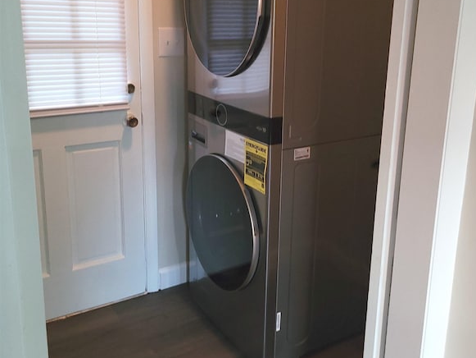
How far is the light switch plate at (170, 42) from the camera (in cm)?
234.6
